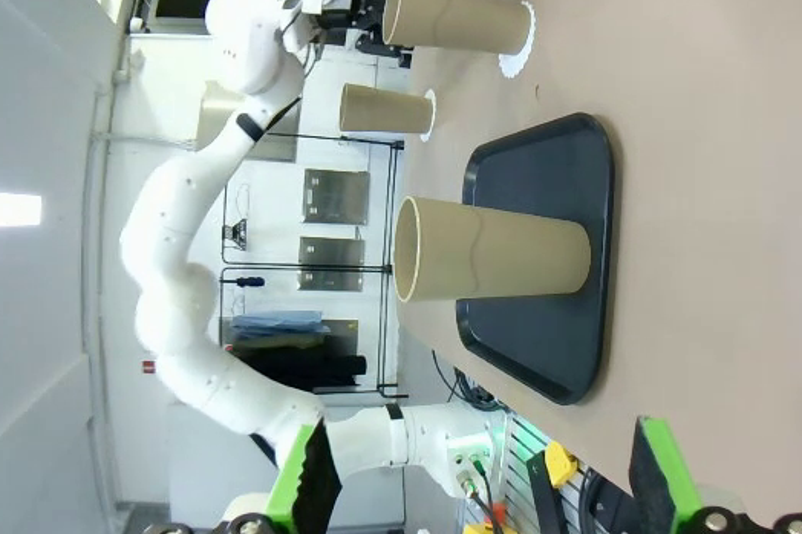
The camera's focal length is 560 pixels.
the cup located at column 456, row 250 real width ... 7cm
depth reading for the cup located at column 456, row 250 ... 42cm
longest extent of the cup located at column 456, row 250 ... 17cm
